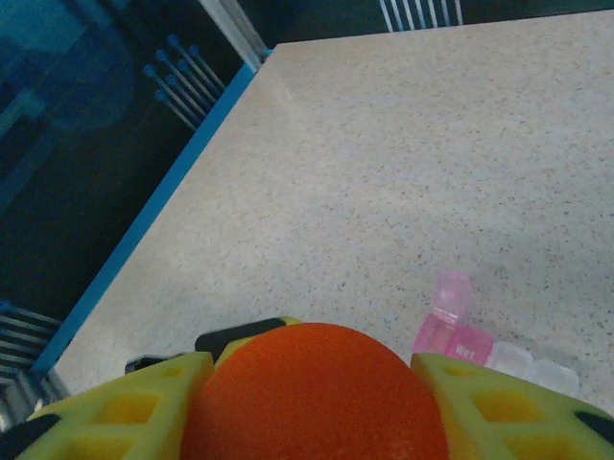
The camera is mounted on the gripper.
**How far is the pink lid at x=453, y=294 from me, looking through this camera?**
about 31.0 cm

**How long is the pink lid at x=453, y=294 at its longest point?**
about 4.2 cm

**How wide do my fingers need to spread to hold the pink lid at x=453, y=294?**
about 2.6 cm

